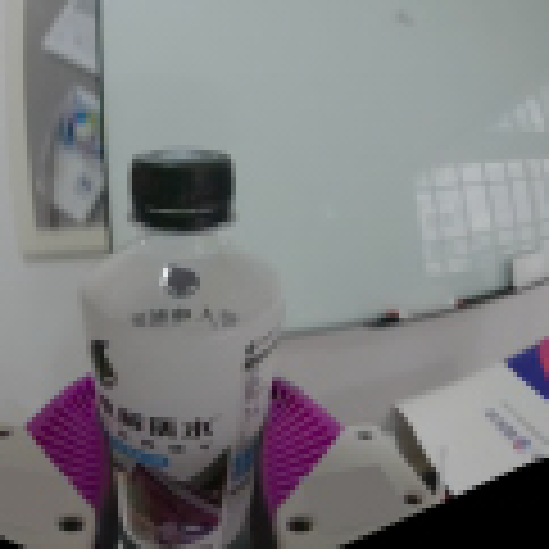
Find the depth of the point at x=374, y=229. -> 23.4 inches
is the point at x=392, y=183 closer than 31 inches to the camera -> Yes
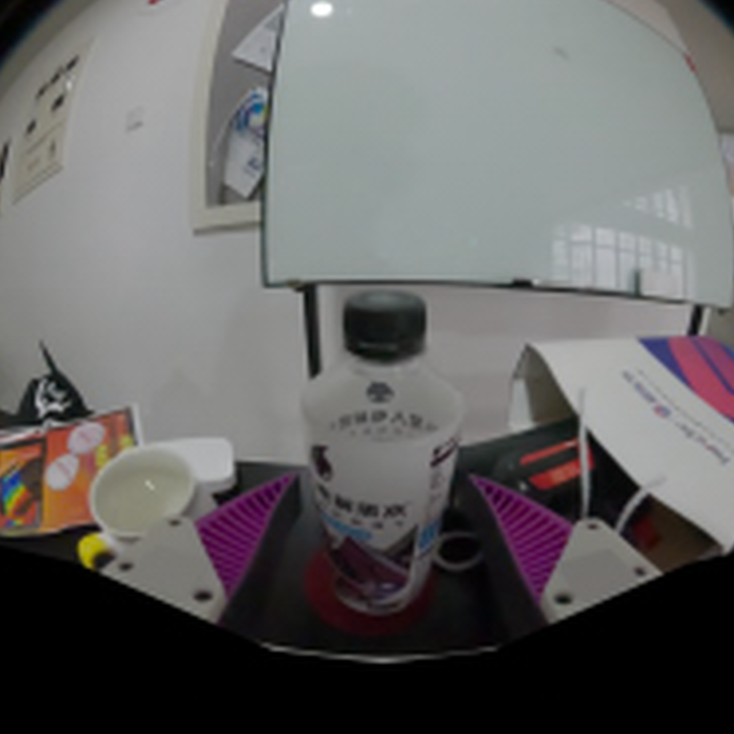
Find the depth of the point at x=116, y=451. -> 11.9 inches
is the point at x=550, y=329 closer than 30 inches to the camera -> No
